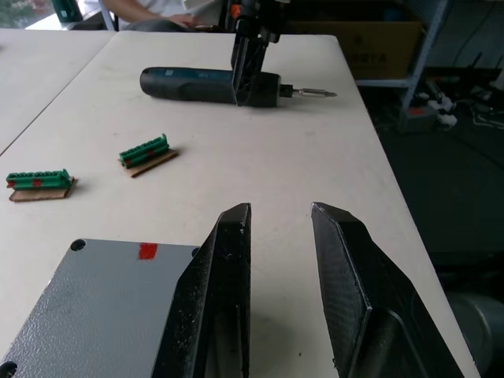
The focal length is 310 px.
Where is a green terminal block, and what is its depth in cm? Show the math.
Position in the image: (138, 155)
Endpoints: (121, 162), (167, 142)
Apparent span = sqrt((167 - 121)**2 + (162 - 142)**2) = 50 px
True span ~ 4.7 cm
Distance = focal length * true span / apparent span = 310 * 4.7 / 50 = 29.1 cm
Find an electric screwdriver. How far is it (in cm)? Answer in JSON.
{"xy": [170, 83], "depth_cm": 36.0}
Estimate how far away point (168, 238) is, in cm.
23.8
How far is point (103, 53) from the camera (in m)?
0.479
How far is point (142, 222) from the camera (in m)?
0.249
